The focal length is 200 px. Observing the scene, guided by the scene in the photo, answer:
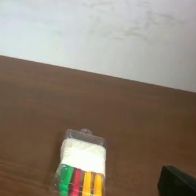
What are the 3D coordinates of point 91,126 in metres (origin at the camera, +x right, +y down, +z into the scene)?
(-0.014, 0.056, 0.404)

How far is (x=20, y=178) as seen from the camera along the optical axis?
0.866 ft

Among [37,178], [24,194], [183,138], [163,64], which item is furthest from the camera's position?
[163,64]

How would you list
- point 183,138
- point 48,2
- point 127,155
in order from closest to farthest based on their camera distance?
point 127,155, point 183,138, point 48,2

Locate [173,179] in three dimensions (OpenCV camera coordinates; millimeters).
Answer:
(30, 34, 89)

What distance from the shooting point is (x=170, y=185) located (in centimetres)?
9.1

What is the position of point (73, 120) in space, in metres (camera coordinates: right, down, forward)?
(-0.050, 0.044, 0.405)

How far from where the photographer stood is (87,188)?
0.260m

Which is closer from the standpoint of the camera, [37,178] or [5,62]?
[37,178]

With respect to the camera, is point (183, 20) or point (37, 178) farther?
point (183, 20)

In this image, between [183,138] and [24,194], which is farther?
[183,138]

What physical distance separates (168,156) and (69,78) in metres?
0.312

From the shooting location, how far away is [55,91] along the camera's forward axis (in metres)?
0.485

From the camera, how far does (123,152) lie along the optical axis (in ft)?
1.197

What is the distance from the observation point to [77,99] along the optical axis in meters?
0.477

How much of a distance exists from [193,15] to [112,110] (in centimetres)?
31.8

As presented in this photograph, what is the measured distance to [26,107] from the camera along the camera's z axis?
1.319 ft

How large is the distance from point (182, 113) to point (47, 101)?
333 mm

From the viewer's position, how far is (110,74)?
0.636 m

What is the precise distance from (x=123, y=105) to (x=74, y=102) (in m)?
0.119

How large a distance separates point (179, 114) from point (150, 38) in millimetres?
213

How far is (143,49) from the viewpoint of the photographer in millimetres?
597

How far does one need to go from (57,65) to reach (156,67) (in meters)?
0.293
